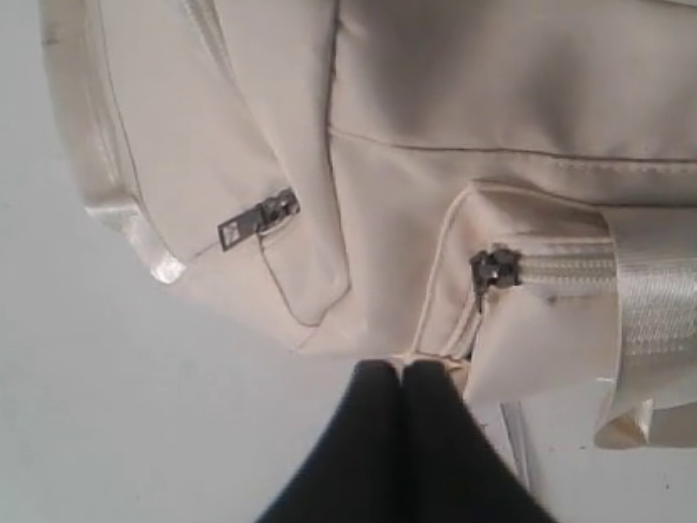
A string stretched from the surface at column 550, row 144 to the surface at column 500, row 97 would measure 1.8 cm.
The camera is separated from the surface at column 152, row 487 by 35.9 cm.
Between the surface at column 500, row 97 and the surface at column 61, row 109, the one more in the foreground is the surface at column 500, row 97.
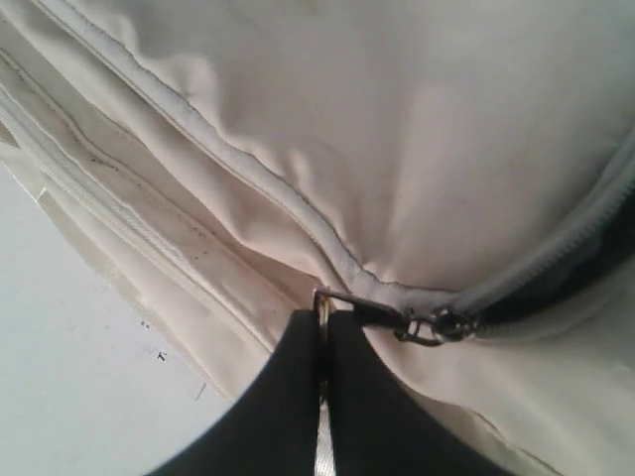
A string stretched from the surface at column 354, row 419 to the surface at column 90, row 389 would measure 29.6 cm.
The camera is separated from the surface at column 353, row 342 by 9.8 cm.
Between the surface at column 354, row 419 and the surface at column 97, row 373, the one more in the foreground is the surface at column 354, row 419.
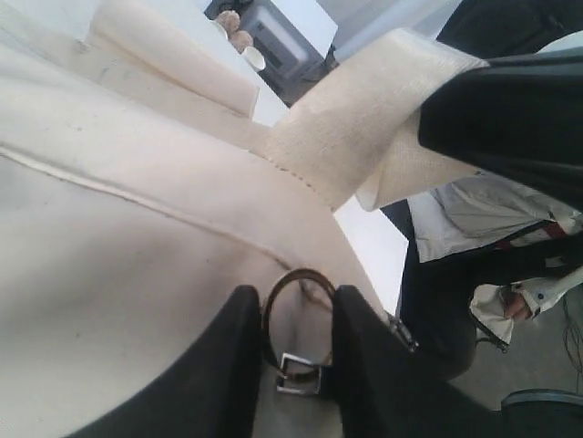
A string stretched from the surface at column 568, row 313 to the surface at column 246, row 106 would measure 320.8 cm.
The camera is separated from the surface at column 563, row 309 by 280.1 cm.
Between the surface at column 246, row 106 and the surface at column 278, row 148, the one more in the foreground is the surface at column 278, row 148.
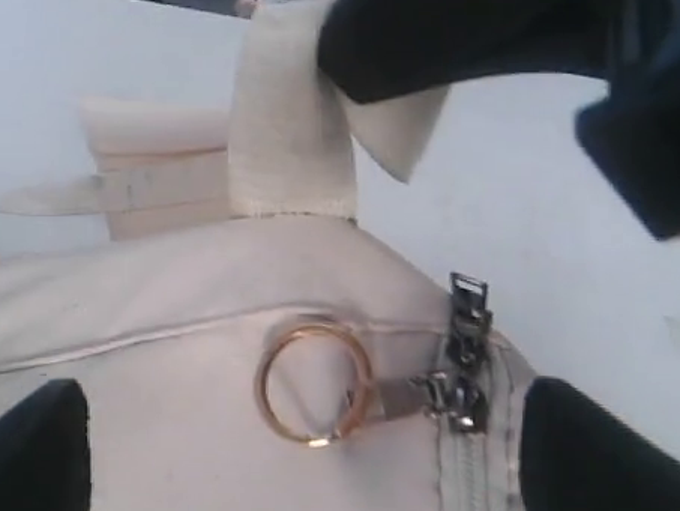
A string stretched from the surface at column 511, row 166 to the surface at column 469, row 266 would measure 9.8 cm.
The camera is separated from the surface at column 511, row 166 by 53.1 cm.
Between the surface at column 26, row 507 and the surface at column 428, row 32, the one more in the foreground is the surface at column 26, row 507.
